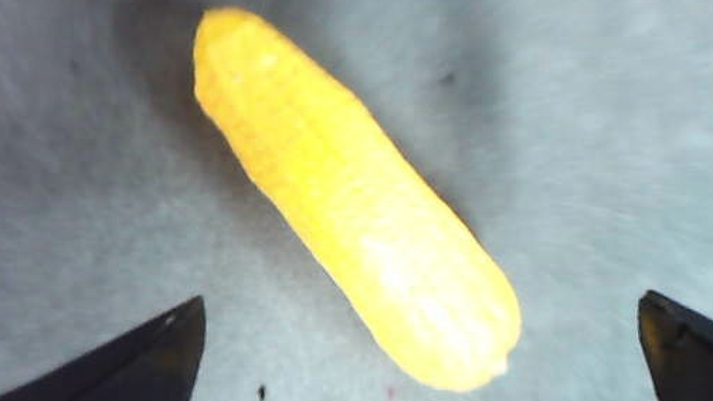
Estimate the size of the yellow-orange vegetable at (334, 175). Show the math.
Real size ≈ 13.7 cm
Opposite edges: (205, 14), (494, 375)
Apparent size = √((494 − 205)² + (375 − 14)²) = 462 px
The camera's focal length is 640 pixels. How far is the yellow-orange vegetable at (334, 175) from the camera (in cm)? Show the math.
Distance = focal length × real size / apparent size = 640 × 13.7 / 462 = 19.0 cm
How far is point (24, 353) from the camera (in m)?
0.179
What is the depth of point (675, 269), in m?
0.275
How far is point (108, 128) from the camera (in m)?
0.192
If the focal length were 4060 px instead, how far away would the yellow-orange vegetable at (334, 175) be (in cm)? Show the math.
Distance = focal length × real size / apparent size = 4060 × 13.7 / 462 = 120.4 cm
